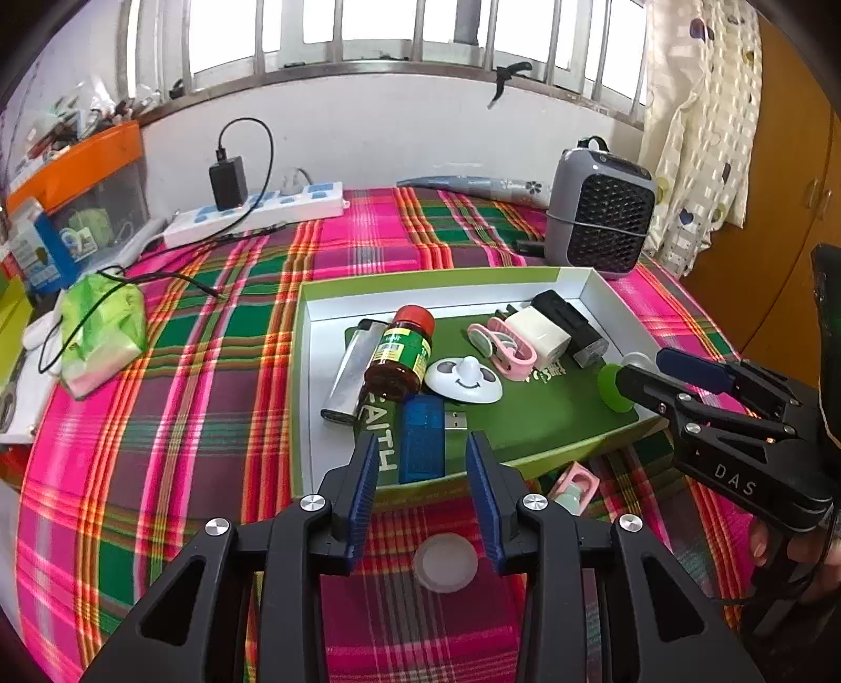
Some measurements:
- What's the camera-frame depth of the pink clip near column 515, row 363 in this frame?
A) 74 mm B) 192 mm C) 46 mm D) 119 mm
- B
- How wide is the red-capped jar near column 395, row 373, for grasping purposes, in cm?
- 2.8 cm.
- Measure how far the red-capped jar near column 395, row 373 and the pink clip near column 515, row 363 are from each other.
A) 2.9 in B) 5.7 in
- A
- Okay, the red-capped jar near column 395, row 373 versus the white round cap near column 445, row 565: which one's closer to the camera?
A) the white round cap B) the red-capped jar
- A
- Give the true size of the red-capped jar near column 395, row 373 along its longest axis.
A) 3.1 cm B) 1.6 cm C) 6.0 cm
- C
